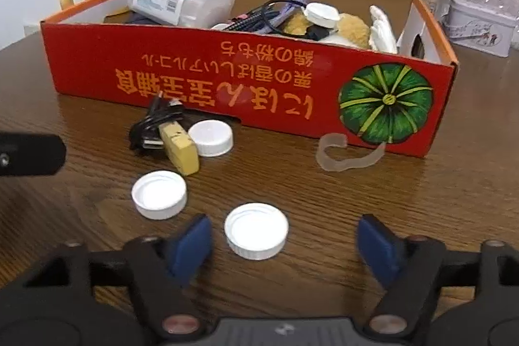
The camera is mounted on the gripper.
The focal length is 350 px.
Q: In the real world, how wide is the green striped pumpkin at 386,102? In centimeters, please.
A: 5.9 centimeters.
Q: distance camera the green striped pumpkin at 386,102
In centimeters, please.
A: 21.3 centimeters.
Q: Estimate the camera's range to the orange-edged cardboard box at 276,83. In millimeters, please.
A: 224 millimeters.
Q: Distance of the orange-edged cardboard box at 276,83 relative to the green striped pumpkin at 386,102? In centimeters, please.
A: 7.1 centimeters.
